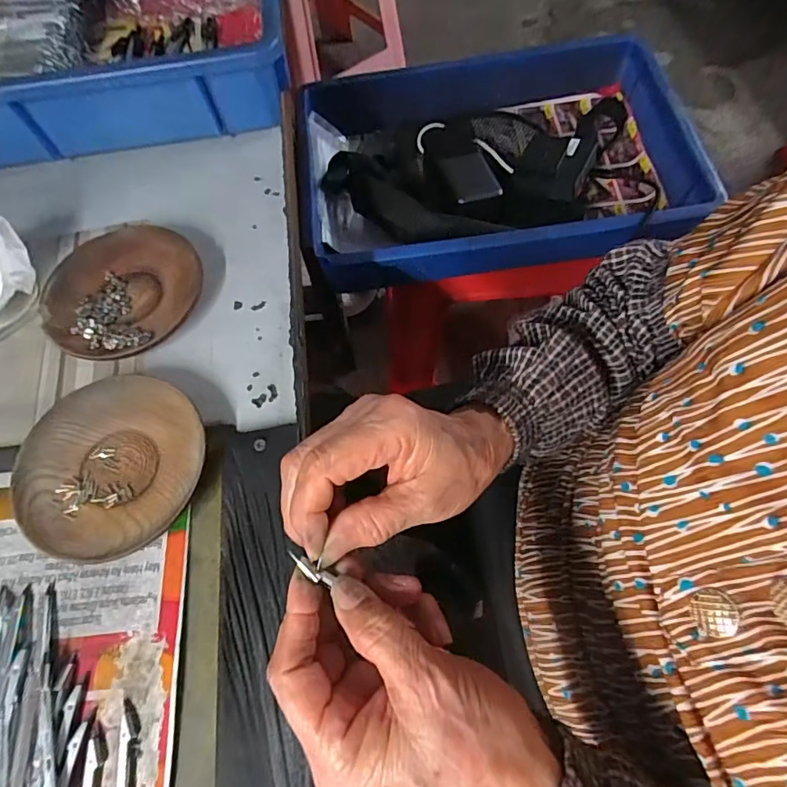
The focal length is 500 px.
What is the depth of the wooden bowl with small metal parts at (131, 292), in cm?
37.5
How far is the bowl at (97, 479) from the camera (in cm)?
31.5
